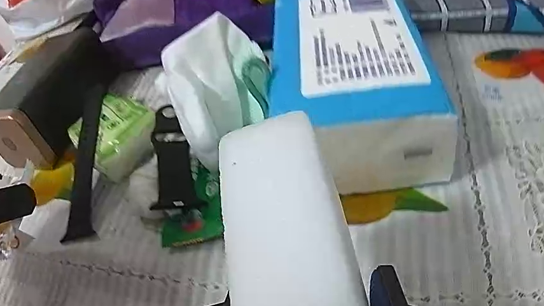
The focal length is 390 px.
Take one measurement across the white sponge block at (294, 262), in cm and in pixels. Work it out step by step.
Physical size ~ 3.3 cm
Opposite edges: (228, 274), (353, 252)
Apparent size = sqrt((353 - 228)**2 + (274 - 252)**2) = 127 px
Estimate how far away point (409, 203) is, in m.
0.206
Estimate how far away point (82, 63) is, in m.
0.294
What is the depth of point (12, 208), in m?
0.171
